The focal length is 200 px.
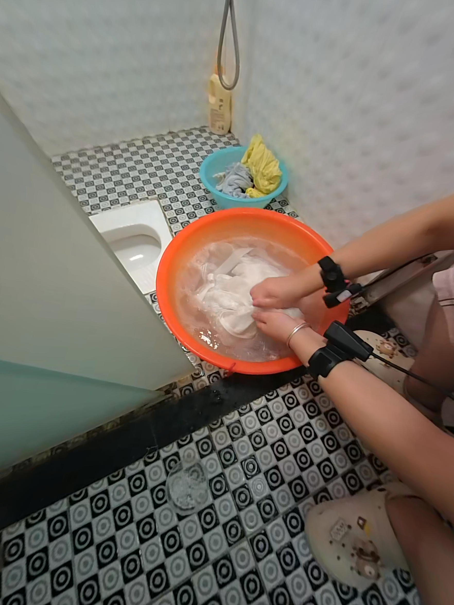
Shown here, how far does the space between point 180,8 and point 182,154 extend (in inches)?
15.33

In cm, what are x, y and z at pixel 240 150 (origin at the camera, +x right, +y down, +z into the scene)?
(5.2, -60.4, 80.4)

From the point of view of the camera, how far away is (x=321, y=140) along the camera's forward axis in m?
0.59

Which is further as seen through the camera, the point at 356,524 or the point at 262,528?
the point at 262,528

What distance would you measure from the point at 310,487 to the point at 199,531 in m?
0.24

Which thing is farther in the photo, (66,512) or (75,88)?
(75,88)

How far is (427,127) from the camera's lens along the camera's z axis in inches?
15.07

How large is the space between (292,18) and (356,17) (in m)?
0.20

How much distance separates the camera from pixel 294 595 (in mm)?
376

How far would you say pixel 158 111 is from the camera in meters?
0.87

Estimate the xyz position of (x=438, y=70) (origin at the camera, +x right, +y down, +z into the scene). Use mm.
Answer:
(355, -391, 342)

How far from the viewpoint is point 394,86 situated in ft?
1.31

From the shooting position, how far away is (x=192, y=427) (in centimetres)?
46.2

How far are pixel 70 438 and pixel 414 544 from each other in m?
0.66

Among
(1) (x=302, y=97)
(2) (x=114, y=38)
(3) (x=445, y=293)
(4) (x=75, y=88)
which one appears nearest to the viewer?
(3) (x=445, y=293)

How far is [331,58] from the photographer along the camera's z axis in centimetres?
46.9

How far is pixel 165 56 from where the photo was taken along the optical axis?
735 mm

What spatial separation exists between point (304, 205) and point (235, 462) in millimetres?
826

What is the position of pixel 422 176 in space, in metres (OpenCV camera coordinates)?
(0.404, -0.261, 0.420)

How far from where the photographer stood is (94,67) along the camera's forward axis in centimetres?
69.6

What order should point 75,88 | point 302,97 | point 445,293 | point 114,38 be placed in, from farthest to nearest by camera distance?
1. point 75,88
2. point 114,38
3. point 302,97
4. point 445,293

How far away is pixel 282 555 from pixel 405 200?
2.581ft

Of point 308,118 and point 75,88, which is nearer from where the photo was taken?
point 308,118
